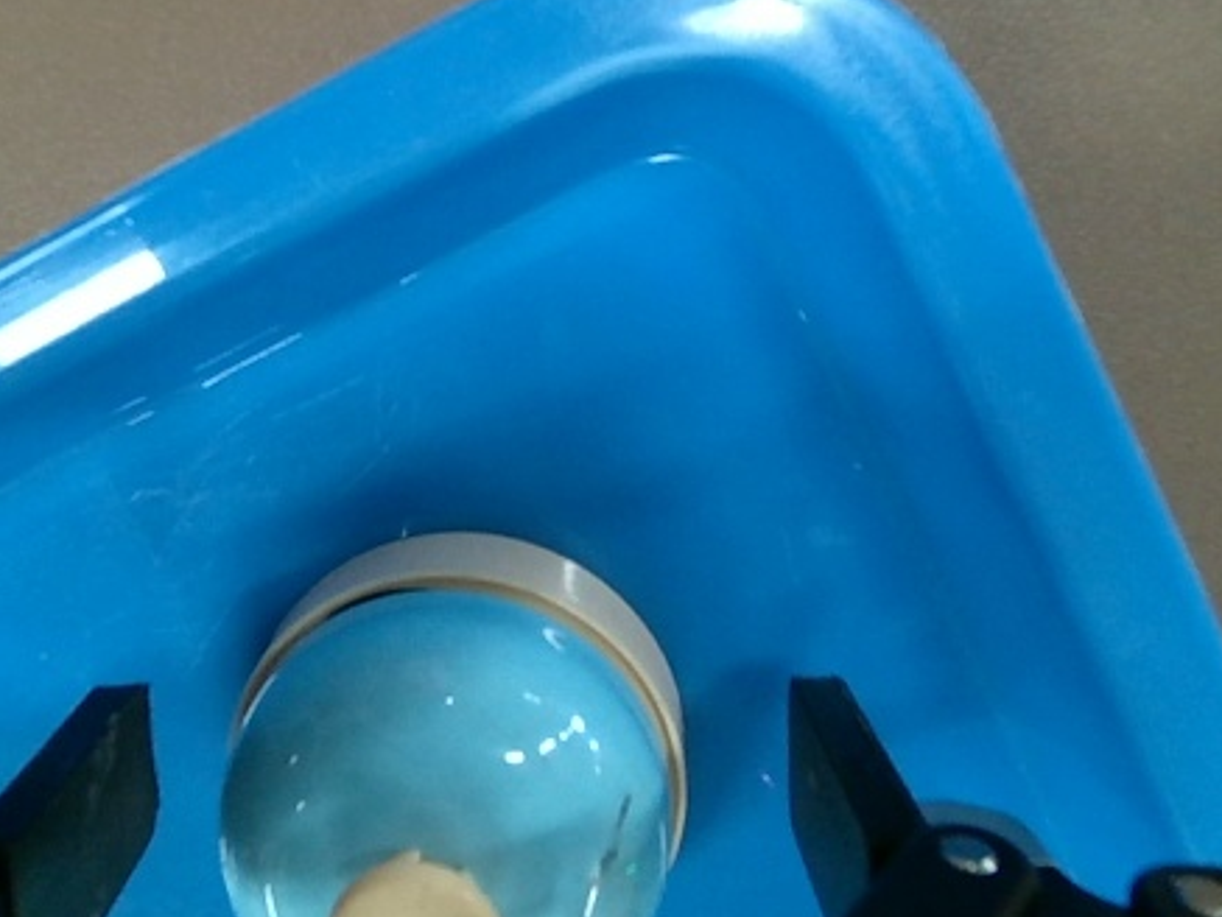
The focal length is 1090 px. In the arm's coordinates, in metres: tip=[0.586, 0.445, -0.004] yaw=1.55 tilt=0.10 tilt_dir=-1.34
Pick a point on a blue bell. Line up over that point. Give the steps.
Blue bell: at (457, 764)
Spot straight below the gripper: (468, 700)
Offset right in the image ~ 0.005 m
Offset up in the image ~ 0.012 m (measured parallel to the ground, though from here the point appears below the landing spot)
Image right, in the arm's axes = (cos(yaw), sin(yaw)) = (cos(1.55), sin(1.55)) = (0.021, 1.000)
Image up, in the arm's axes = (-sin(yaw), cos(yaw)) = (-1.000, 0.021)
Move = offset right * image right + offset up * image up = 0.005 * (0.021, 1.000) + 0.012 * (-1.000, 0.021) = (-0.012, 0.005) m
New position = tip + move = (0.586, 0.445) + (-0.012, 0.005) = (0.574, 0.450) m
Distance to move = sqrt((-0.012)**2 + 0.005**2) = 0.013 m
Lined up to begin with (within 0.02 m)? 0.013 < 0.02, so yes
